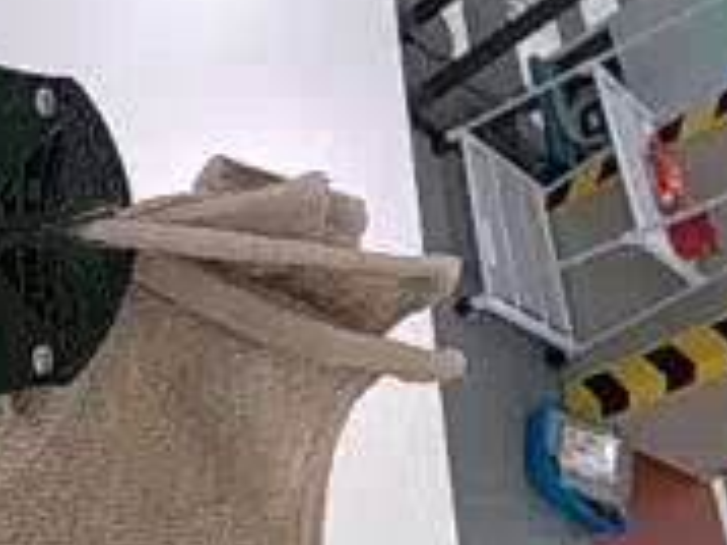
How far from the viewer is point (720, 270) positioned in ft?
6.77

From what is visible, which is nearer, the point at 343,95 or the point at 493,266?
the point at 343,95

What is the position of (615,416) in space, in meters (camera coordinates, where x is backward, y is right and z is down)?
(-2.256, 0.652, 0.371)

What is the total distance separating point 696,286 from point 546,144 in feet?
2.65

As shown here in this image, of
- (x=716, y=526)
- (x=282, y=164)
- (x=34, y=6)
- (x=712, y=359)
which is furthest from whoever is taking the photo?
(x=716, y=526)

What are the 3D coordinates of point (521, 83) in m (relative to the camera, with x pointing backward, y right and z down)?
(-2.882, 0.530, -0.631)

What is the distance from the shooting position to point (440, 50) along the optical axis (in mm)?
2582

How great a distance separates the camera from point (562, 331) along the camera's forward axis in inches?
89.63

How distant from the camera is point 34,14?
0.38 metres

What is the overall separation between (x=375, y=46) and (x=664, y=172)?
161.3cm

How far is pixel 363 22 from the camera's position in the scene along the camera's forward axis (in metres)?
0.60

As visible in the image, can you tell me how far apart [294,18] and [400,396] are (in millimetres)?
241

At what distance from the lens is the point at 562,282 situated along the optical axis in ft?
7.88

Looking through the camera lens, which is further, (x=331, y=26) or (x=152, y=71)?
(x=331, y=26)

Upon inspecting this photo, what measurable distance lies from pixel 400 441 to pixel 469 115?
7.104ft

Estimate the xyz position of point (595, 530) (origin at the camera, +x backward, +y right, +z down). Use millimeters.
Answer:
(-2068, 546, 604)

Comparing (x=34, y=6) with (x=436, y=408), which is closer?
(x=34, y=6)

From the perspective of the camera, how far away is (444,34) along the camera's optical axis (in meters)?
2.65

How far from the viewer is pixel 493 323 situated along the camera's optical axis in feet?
7.26

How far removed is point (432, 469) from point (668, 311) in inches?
72.52

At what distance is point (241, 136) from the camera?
44.9 centimetres

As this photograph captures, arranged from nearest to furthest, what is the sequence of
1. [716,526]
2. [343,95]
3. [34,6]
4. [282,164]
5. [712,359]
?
[34,6] < [282,164] < [343,95] < [712,359] < [716,526]

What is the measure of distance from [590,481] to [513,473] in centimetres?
18.0
